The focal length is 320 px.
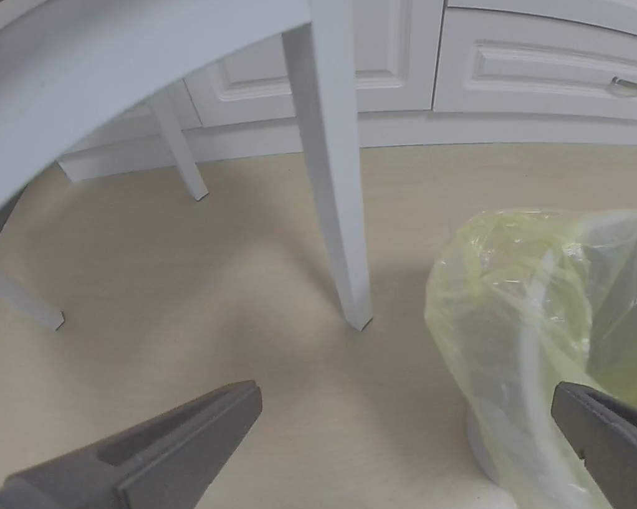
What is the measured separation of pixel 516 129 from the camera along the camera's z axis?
51.0 cm

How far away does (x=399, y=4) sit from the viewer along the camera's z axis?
35.2 cm

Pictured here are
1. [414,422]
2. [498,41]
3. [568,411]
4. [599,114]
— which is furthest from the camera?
[599,114]

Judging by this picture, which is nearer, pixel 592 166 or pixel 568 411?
pixel 568 411

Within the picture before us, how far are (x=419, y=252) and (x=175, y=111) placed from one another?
18.39 inches

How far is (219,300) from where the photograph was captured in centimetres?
45.5

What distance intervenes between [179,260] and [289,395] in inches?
10.67

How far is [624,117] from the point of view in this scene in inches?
16.82

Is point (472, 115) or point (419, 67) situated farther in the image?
point (472, 115)

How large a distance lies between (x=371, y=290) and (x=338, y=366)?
10.8 centimetres

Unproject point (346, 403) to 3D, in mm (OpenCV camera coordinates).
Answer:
(26, 169, 353)

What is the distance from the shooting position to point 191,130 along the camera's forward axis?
564mm

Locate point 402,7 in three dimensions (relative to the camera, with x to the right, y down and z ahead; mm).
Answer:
(97, -335, 356)

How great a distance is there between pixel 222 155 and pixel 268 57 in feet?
0.751

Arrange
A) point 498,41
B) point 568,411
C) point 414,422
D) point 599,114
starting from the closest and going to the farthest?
1. point 568,411
2. point 414,422
3. point 498,41
4. point 599,114

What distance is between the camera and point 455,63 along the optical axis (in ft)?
1.362

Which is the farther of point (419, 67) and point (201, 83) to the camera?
point (201, 83)

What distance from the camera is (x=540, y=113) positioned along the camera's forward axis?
47.0 cm

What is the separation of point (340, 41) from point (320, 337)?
0.337 meters

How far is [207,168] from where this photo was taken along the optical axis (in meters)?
0.621

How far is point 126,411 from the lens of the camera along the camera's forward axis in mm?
388

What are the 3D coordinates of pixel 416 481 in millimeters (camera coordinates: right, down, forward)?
(89, 242, 293)

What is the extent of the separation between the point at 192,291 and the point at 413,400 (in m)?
0.332
